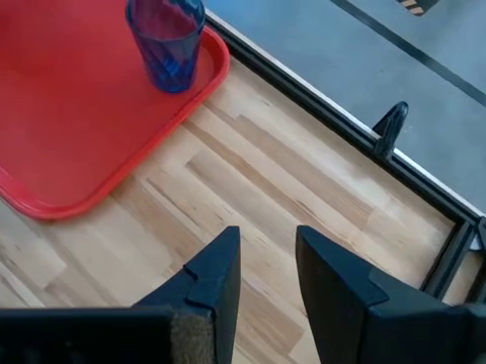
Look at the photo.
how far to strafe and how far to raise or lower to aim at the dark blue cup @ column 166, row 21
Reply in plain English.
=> Lining the jaws up with the dark blue cup @ column 166, row 21 requires a translation of 10.8 cm to the left and 10.3 cm up.
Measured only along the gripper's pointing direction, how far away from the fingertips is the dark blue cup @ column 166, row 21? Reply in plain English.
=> Along where the gripper points, the separation between its tips and the dark blue cup @ column 166, row 21 is 37.0 cm.
